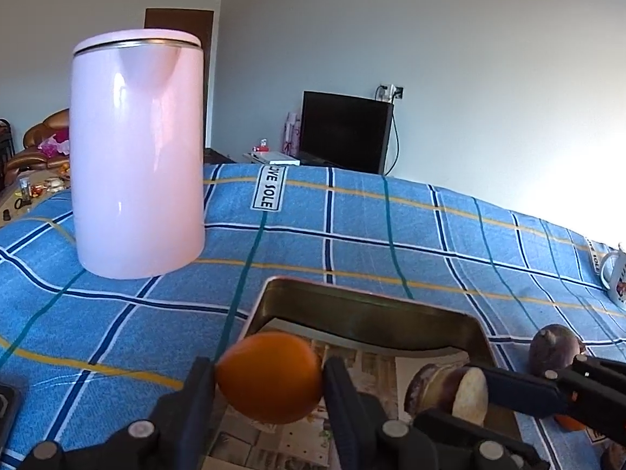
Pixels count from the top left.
Edge to edge, how wide is the orange at (269,375) (centimetres)? Answer: 3.4 centimeters
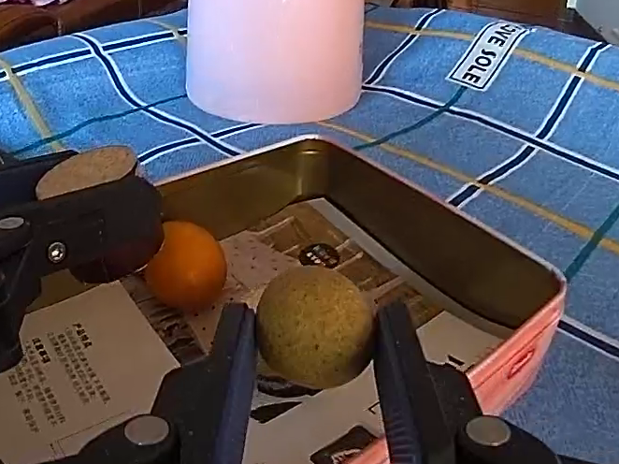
Edge to edge, how wide is the round tan-green fruit at (315,319) (centimetres)? Answer: 2.3 centimeters
